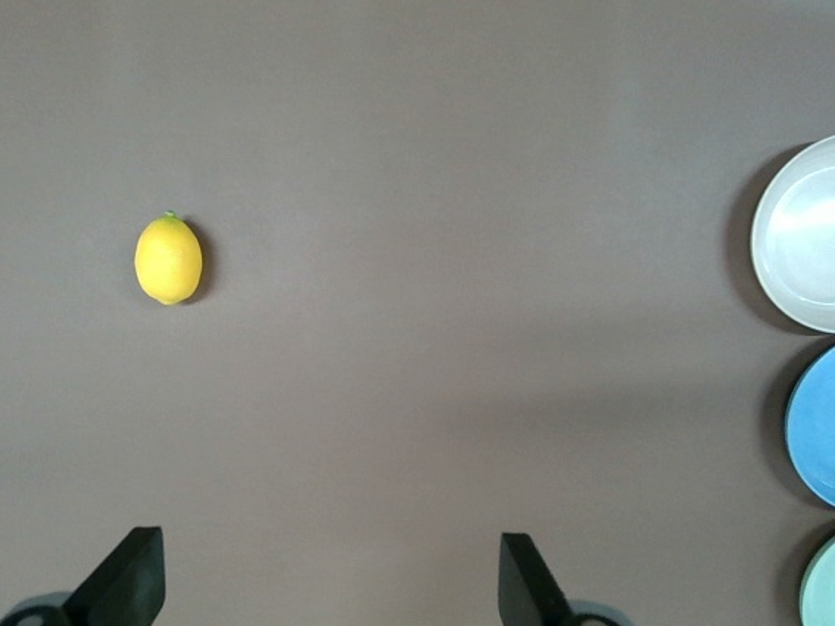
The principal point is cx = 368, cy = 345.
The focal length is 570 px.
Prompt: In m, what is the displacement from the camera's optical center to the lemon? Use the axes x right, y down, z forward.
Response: (-0.193, -0.085, 0.551)

